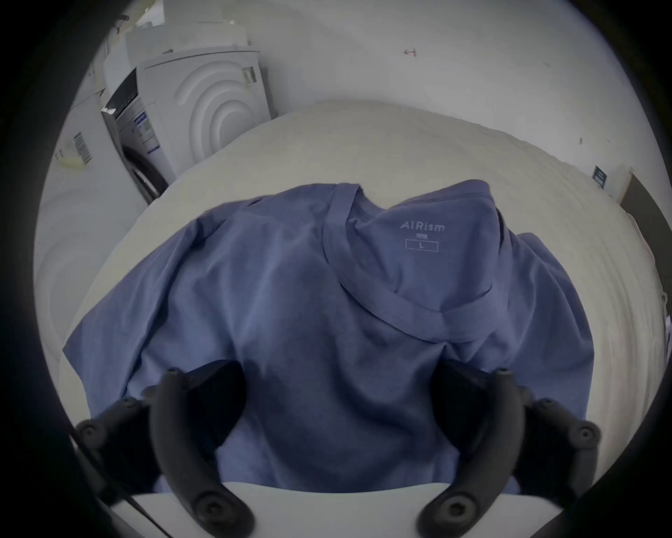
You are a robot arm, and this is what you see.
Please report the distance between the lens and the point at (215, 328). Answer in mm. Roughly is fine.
100 mm
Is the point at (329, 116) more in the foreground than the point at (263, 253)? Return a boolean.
false
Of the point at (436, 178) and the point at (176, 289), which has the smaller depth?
the point at (176, 289)
